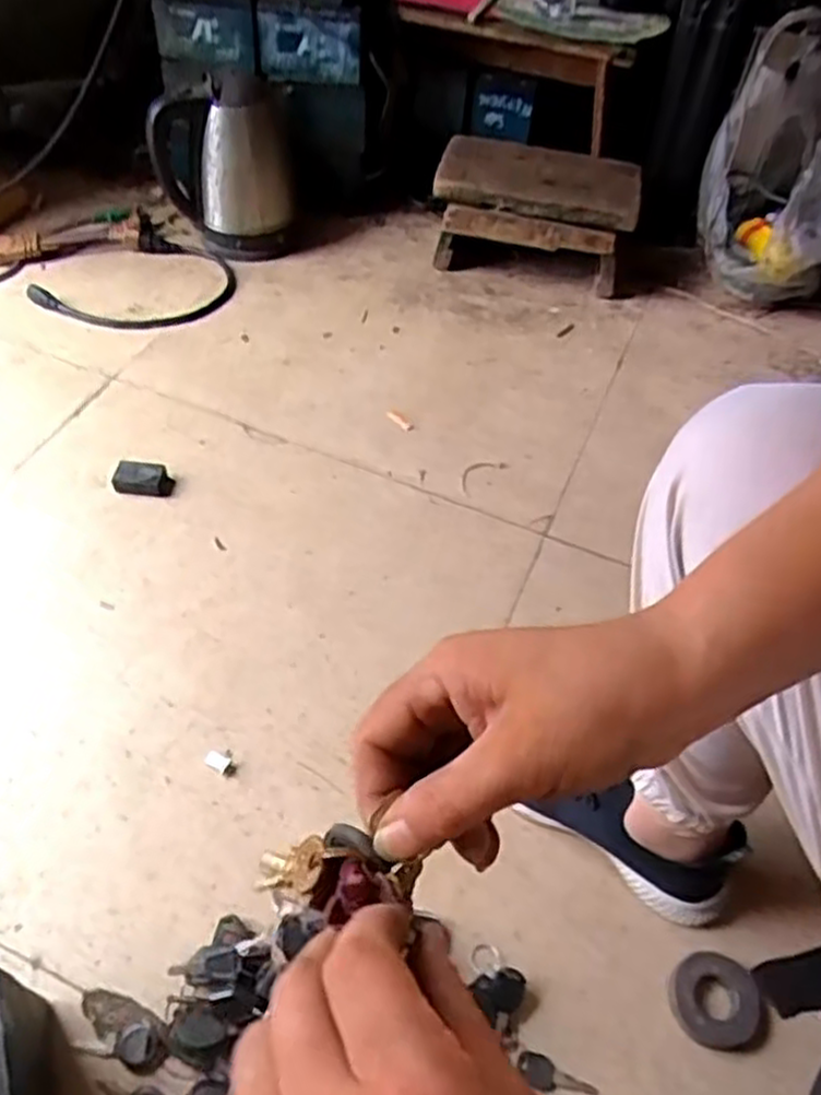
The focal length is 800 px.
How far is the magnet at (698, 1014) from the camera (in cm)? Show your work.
Opposite edges: (717, 952), (717, 1051)
Actual size: about 7.7 cm
Size in pixels = 1051 - 952 = 99 px
Distance = focal length * actual size / size in pixels = 800 * 7.7 / 99 = 62.2 cm
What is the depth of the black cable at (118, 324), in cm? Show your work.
Opposite edges: (26, 293), (237, 284)
Actual size: about 30.8 cm
Size in pixels = sqrt((237 - 26)^2 + (293 - 284)^2) = 211 px
Distance = focal length * actual size / size in pixels = 800 * 30.8 / 211 = 116.8 cm
